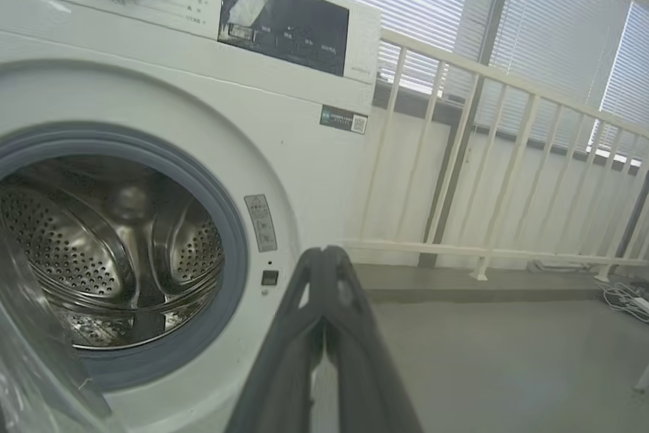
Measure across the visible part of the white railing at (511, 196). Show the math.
Physical span ≈ 76.8 cm
Edges: (496, 261), (538, 87)
Span in the image = √((538 − 496)² + (261 − 87)²) = 179 px
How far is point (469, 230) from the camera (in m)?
1.628
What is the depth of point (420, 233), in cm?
159.3
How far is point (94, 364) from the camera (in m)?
0.466
